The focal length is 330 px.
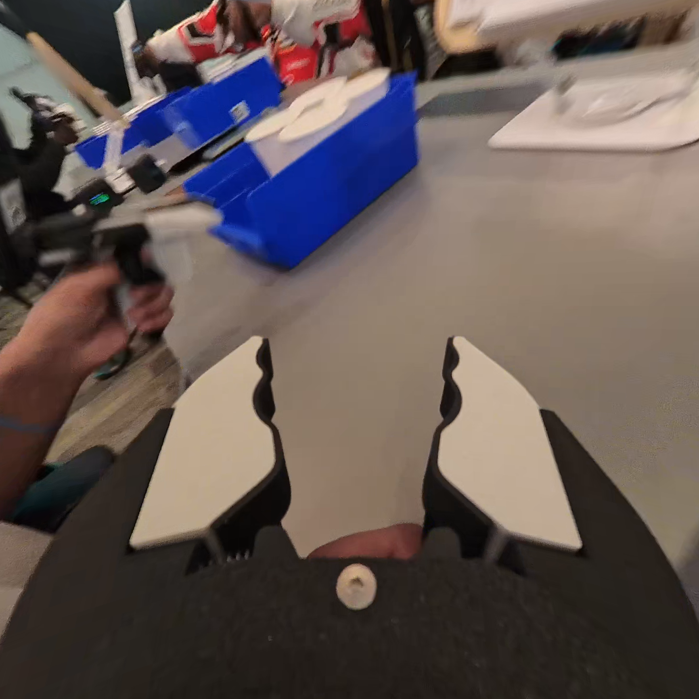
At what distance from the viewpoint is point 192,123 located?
2.785ft

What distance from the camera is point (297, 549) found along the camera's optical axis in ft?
0.64

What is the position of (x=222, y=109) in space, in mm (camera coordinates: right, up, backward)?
(-327, 613, -878)

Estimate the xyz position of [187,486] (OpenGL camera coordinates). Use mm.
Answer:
(-34, -29, -68)

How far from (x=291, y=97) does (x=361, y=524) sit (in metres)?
1.15

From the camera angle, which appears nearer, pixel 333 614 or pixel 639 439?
pixel 333 614

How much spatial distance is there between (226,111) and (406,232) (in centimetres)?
79.1

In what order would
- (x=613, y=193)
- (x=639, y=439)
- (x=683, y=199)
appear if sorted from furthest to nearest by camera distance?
(x=613, y=193) → (x=683, y=199) → (x=639, y=439)

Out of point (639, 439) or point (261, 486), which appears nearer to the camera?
point (261, 486)

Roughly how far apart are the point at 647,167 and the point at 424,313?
260mm

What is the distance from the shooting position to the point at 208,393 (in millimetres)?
94

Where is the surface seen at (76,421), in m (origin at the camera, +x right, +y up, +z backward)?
(-1.432, -0.386, -1.742)

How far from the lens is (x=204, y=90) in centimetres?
83.4

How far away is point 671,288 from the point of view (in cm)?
21.8

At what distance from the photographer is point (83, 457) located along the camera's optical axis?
39.2 centimetres

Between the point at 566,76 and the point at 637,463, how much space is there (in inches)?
19.58

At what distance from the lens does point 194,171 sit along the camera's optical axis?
78.4 cm

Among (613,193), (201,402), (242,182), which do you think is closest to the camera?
(201,402)

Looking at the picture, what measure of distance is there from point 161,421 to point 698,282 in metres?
0.32

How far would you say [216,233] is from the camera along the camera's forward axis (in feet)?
1.61

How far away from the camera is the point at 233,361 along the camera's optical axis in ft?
0.35

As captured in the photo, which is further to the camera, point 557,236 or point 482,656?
point 557,236

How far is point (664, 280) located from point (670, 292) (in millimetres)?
13
